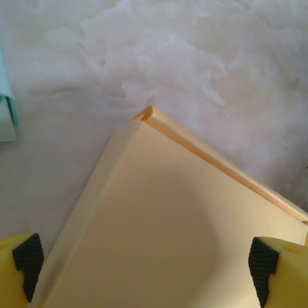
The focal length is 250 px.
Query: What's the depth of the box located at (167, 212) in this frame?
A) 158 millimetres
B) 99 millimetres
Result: B
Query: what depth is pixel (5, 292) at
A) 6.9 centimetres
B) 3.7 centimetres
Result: A
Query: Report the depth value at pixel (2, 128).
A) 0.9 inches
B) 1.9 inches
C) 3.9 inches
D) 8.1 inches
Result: C
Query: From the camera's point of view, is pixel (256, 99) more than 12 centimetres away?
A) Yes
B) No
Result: A
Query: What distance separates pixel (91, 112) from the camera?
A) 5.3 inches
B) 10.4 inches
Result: A
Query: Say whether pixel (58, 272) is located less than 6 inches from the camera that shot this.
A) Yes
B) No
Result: A
